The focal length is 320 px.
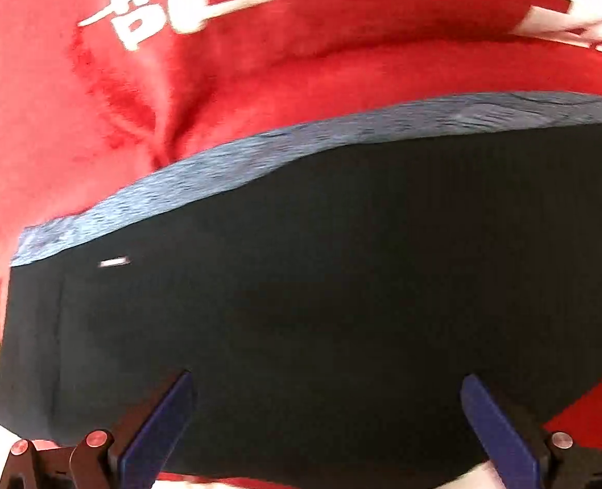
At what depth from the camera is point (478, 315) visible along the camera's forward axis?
5.78 inches

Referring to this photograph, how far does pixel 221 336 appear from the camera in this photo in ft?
0.561

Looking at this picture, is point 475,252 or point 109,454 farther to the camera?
point 475,252

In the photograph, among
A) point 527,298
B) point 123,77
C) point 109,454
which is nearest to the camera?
point 109,454

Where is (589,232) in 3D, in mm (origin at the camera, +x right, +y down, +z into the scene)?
(190, -15, 148)

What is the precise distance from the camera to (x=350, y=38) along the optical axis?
0.226 m

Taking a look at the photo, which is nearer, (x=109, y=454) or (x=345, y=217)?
(x=109, y=454)

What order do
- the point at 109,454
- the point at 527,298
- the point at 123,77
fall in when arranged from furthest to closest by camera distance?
the point at 123,77 → the point at 527,298 → the point at 109,454

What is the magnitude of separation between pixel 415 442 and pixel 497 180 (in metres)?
0.159

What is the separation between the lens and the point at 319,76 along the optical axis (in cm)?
25.0

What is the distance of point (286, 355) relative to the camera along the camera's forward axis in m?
0.161

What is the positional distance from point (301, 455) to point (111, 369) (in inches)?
5.33

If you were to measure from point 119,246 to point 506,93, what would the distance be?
297 mm

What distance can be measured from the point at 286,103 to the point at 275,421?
240mm

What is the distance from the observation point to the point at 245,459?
0.144 metres

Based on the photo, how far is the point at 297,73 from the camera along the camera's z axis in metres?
0.249

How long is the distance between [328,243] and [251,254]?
4.4 centimetres

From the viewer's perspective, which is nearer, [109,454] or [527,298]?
[109,454]

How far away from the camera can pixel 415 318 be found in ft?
0.506

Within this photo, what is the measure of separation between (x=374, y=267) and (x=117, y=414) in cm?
18.9

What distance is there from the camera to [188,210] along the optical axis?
200 millimetres

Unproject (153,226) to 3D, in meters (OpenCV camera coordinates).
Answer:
(-0.101, -0.014, 0.204)

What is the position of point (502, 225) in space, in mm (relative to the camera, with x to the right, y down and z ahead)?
(117, -14, 161)
